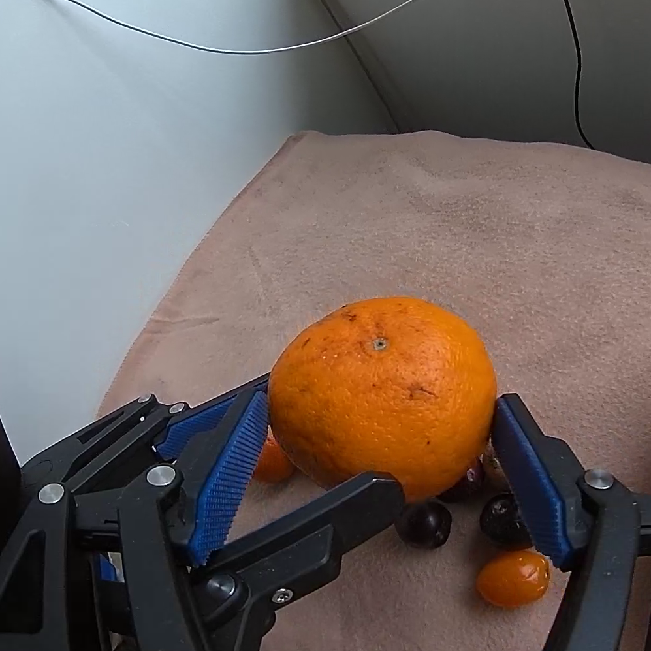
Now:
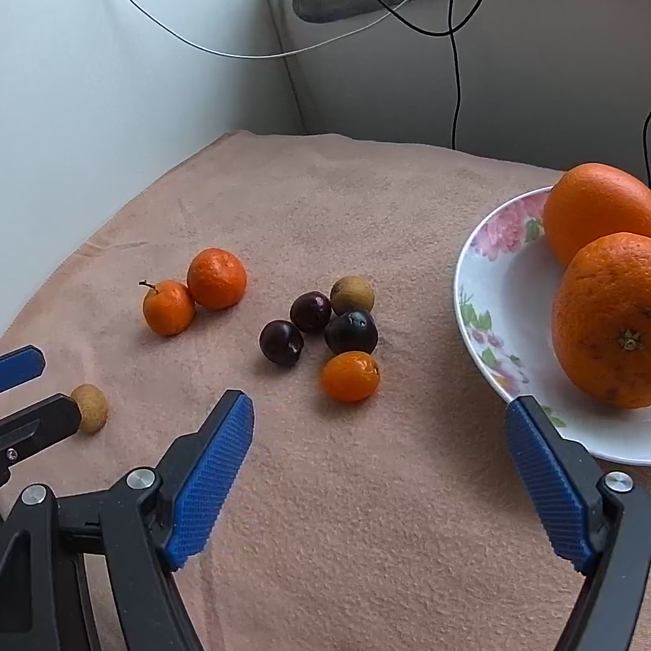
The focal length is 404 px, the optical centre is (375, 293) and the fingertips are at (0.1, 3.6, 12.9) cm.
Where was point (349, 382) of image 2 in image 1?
[514, 589]
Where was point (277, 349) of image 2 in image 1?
[421, 537]
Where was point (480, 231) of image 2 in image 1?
out of view
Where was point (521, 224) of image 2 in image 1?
out of view
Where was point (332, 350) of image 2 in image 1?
[490, 542]
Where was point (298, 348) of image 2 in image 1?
[446, 531]
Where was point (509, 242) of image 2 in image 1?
out of view
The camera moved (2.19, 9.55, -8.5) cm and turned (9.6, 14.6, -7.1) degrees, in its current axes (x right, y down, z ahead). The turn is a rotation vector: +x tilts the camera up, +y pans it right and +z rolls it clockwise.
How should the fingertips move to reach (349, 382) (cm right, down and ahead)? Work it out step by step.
Same point in image 1: (514, 589)
Lens distortion: too large to triangulate
Depth ≈ 18.4 cm
Right of the camera = (x - centre x) · depth / focal length = (349 - 375) · 18.4 / 404 = -1.2 cm
Down from the camera = (y - centre y) · depth / focal length = (382 - 293) · 18.4 / 404 = 4.1 cm
From the fingertips = (right, down, depth) - fingertips = (-1.2, 4.1, 18.4) - (0.1, 3.6, 12.9) = (-1.3, 0.5, 5.5) cm
Between the fingers? no
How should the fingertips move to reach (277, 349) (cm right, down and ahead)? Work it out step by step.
Same point in image 1: (421, 537)
Lens distortion: too large to triangulate
Depth ≈ 20.7 cm
Right of the camera ≈ -5.2 cm
Down from the camera ≈ 3.0 cm
From the fingertips = (right, down, depth) - fingertips = (-5.2, 3.0, 20.7) - (0.1, 3.6, 12.9) = (-5.3, -0.6, 7.8) cm
Between the fingers? no
